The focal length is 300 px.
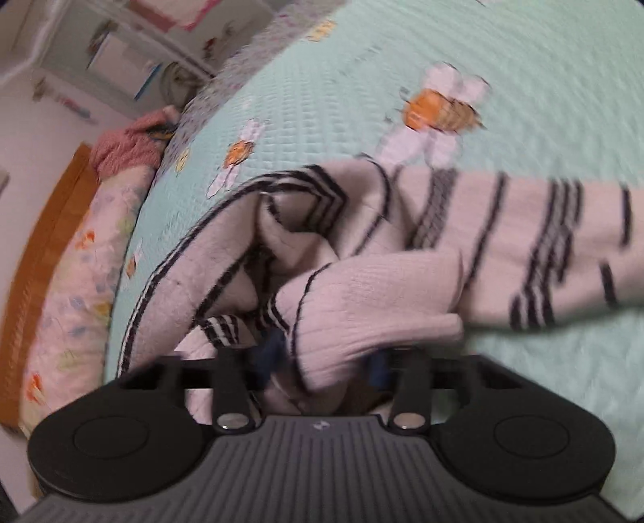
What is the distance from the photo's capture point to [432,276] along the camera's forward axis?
0.117m

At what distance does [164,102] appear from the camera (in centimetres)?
206.8

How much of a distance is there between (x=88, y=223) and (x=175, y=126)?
0.724 meters

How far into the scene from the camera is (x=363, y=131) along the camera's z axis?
0.294 meters

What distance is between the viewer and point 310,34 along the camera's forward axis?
59.1 centimetres

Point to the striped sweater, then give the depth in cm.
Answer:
[362, 305], 11.2 cm

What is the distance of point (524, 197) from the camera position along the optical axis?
0.144 m

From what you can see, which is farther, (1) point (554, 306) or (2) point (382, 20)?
(2) point (382, 20)

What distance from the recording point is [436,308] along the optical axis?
11.3cm

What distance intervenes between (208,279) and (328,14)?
804mm

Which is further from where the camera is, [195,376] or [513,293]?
[513,293]

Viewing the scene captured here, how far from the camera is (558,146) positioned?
0.148 m

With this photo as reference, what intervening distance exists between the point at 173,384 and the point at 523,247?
0.170 m

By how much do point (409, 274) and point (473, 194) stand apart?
9.0 cm

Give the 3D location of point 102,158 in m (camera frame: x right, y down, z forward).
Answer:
(-1.111, -0.524, 1.139)

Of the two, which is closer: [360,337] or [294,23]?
[360,337]

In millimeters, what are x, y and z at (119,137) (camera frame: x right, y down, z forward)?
(-997, -610, 1123)

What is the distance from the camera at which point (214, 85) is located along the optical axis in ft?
3.694
